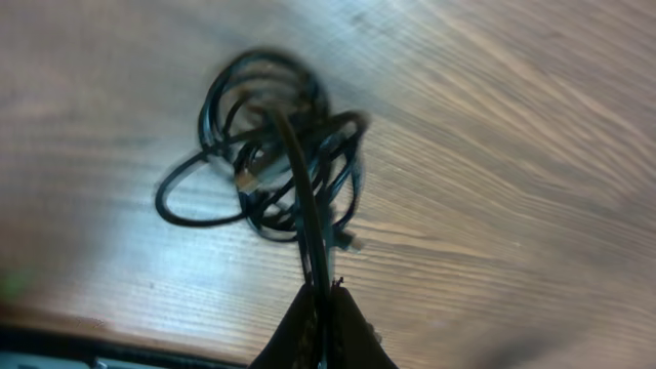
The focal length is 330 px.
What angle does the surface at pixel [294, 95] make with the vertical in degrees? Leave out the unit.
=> 88
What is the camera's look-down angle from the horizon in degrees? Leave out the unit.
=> 64
